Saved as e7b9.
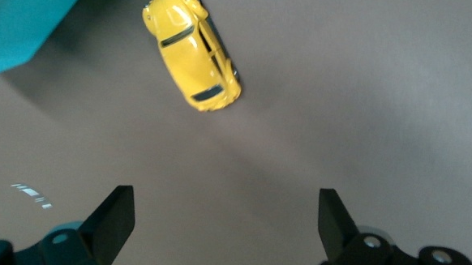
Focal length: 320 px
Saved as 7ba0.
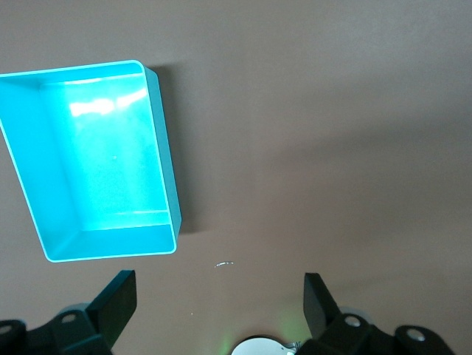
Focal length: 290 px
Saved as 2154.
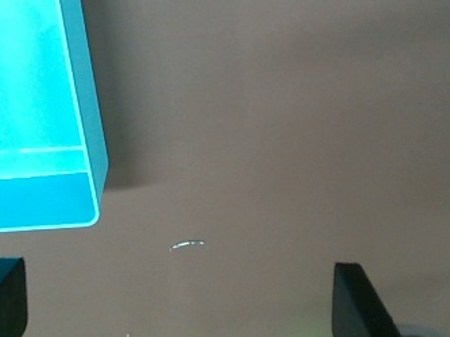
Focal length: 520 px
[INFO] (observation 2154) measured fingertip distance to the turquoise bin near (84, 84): 37 centimeters
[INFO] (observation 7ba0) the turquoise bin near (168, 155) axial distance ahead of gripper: 37 centimeters
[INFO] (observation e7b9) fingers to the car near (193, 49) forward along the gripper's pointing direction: 8 centimeters
